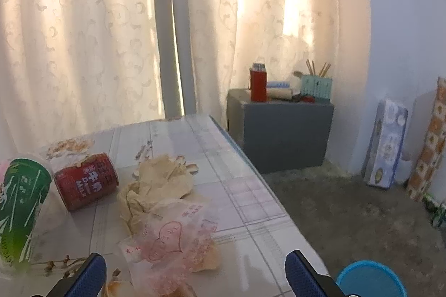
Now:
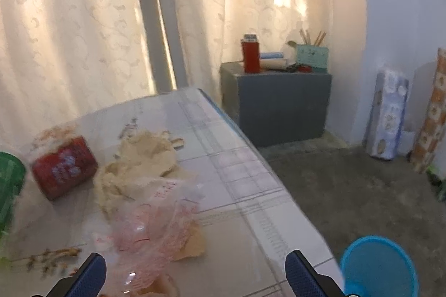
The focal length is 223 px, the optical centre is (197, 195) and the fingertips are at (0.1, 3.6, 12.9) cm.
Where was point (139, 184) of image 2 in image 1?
[164, 204]
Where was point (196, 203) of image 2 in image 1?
[215, 223]
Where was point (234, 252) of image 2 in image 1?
[244, 266]
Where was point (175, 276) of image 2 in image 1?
[194, 286]
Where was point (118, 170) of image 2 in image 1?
[140, 189]
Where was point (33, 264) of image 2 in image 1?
[52, 269]
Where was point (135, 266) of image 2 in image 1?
[158, 275]
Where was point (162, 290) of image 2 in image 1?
out of view
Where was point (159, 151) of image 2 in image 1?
[176, 174]
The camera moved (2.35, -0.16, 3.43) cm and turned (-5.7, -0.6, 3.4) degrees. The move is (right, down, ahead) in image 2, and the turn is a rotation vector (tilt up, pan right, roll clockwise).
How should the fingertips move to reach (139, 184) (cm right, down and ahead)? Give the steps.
Same point in image 1: (164, 204)
Lens distortion: too large to triangulate
Depth: about 27.0 cm
Right of the camera: about -7.2 cm
Down from the camera: about -1.3 cm
From the fingertips = (right, down, depth) - fingertips = (-7.2, -1.3, 27.0) - (0.1, 3.6, 12.9) = (-7.3, -4.9, 14.1) cm
Would closing now pinch that exact spot? no
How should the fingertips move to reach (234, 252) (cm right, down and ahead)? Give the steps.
Same point in image 1: (244, 266)
Lens distortion: too large to triangulate
Depth: about 19.9 cm
Right of the camera: about 3.4 cm
Down from the camera: about 5.2 cm
From the fingertips = (right, down, depth) - fingertips = (3.4, 5.2, 19.9) - (0.1, 3.6, 12.9) = (3.3, 1.6, 7.0) cm
Would closing now pinch that exact spot? no
